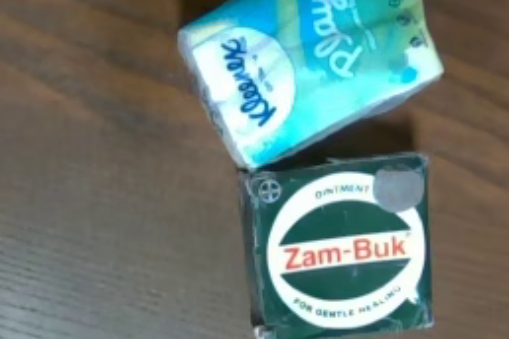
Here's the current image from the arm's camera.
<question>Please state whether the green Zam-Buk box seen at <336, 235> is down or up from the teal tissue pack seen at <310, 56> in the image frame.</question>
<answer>down</answer>
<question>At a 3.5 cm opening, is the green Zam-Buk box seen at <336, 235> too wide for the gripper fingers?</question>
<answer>Yep.</answer>
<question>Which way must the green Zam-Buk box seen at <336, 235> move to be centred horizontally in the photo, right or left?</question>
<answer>left</answer>
